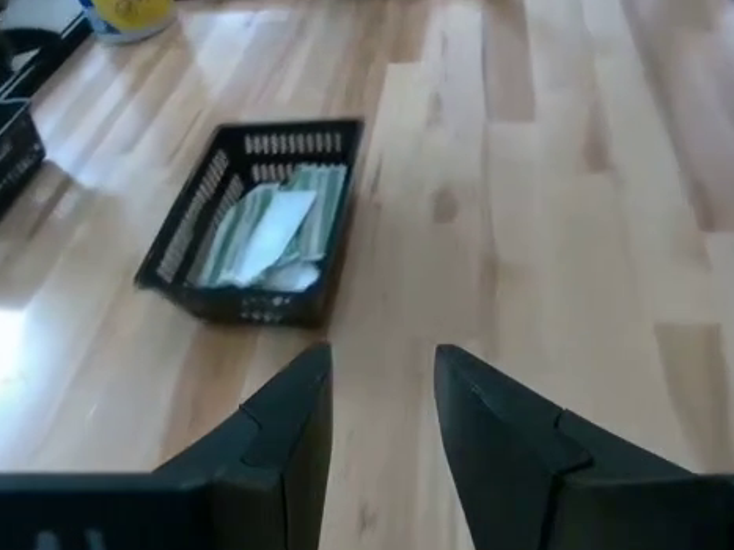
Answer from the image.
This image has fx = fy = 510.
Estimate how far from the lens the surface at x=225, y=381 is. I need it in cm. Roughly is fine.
29 centimetres

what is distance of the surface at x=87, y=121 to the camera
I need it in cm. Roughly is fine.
51 centimetres

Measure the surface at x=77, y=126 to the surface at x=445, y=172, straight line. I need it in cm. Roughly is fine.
38 centimetres

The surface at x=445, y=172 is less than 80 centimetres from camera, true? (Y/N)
Y

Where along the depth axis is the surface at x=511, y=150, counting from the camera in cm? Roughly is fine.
39 centimetres

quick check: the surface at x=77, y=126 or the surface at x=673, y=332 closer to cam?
the surface at x=673, y=332

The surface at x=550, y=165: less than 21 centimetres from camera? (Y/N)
N

